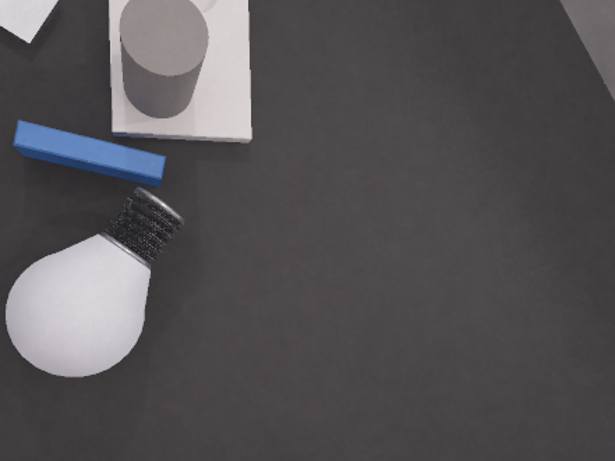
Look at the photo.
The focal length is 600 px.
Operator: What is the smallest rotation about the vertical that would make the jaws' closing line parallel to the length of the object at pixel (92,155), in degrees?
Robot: 12°.
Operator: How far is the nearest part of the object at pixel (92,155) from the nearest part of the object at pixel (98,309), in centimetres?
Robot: 0.6 cm.
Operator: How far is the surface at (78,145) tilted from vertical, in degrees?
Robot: 89°.
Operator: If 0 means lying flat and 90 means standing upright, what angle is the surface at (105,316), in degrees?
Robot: 27°.
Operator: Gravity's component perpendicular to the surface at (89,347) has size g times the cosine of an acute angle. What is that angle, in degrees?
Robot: 31°.
